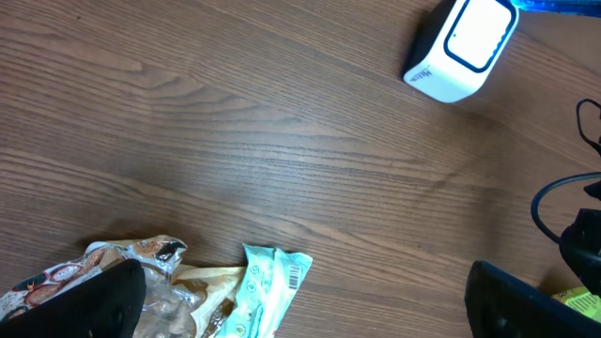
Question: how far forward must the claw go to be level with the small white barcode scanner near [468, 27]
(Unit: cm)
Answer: 33.1 cm

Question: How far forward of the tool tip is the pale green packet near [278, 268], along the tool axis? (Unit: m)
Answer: 0.176 m

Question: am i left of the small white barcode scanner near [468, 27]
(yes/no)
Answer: yes

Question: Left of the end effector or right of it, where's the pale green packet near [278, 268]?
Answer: left

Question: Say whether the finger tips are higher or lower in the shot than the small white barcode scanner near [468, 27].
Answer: lower

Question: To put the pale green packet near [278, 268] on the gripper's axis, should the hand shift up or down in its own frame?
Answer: down

